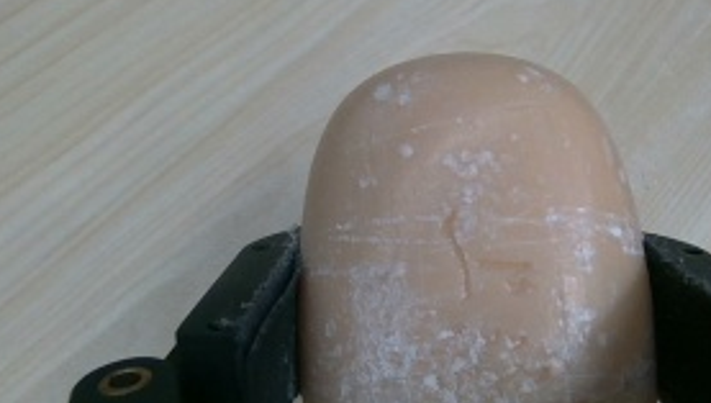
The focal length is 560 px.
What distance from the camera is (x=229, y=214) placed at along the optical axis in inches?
7.25

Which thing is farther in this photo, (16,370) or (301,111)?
(301,111)

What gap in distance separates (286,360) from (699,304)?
2.33 inches

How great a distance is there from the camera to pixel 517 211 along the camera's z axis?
0.076m

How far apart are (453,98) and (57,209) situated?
0.484ft

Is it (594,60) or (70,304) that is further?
(594,60)

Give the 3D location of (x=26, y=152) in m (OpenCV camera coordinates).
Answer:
(-0.104, -0.015, 0.190)

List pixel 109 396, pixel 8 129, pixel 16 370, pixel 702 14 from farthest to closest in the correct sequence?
pixel 702 14 > pixel 8 129 > pixel 16 370 > pixel 109 396

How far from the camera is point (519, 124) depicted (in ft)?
0.265

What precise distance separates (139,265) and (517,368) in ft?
0.456

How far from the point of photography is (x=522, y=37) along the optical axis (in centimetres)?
21.1

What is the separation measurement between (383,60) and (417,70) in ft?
0.395

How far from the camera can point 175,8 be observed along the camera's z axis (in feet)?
0.690

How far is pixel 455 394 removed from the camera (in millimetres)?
70

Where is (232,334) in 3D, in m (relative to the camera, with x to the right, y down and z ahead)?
(-0.014, 0.016, 0.067)

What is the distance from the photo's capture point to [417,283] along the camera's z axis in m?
0.075

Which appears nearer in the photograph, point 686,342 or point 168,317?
point 686,342

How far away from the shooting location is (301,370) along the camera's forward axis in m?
0.083

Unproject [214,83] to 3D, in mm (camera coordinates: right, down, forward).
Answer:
(-48, -40, 200)

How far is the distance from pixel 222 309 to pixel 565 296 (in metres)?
0.045

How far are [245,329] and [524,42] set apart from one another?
0.586ft

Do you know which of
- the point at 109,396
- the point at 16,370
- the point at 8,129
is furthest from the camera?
the point at 8,129

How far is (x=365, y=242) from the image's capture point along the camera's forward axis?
0.079 metres
